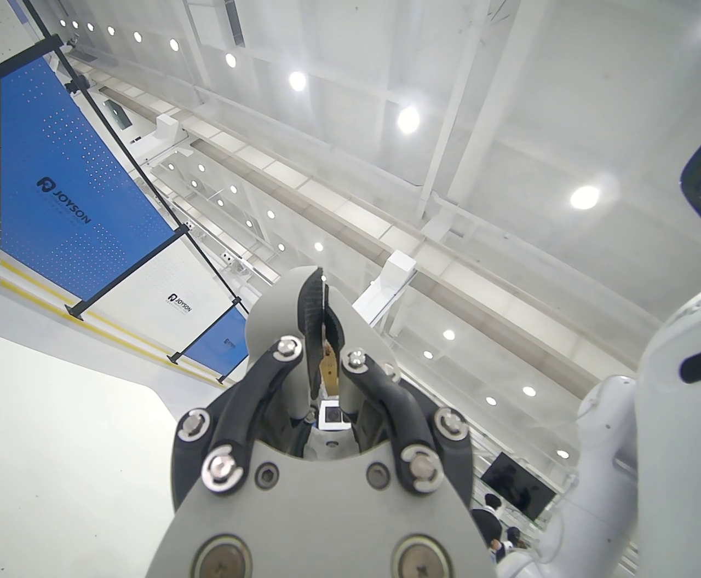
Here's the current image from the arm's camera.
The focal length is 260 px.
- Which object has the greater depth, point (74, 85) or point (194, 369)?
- point (194, 369)
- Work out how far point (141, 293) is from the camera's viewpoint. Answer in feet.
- 7.9 feet
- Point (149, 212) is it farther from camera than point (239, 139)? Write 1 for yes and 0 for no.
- 0
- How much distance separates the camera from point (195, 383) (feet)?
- 10.8 feet
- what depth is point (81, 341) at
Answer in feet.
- 5.8 feet
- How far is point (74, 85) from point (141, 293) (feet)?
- 5.4 feet
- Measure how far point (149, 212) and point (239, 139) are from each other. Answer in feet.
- 25.6 feet
